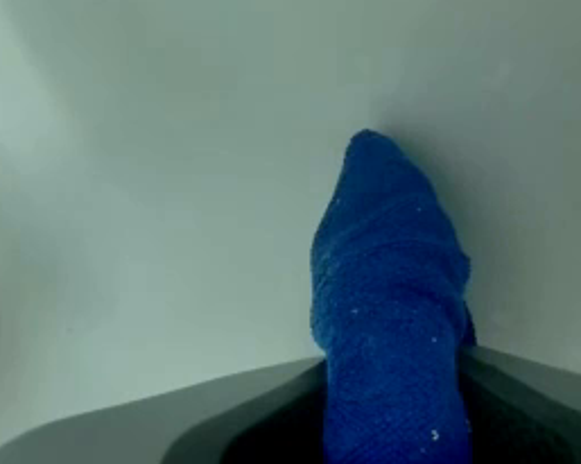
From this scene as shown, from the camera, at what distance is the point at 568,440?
4.7 cm

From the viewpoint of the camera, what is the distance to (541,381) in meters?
0.07

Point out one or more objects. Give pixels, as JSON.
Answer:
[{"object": "rolled blue cloth", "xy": [387, 272]}]

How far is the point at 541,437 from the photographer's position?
5.4cm

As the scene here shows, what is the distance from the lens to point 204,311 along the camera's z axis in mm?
201

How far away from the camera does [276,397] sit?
8.4 centimetres

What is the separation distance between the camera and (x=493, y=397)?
2.78 inches
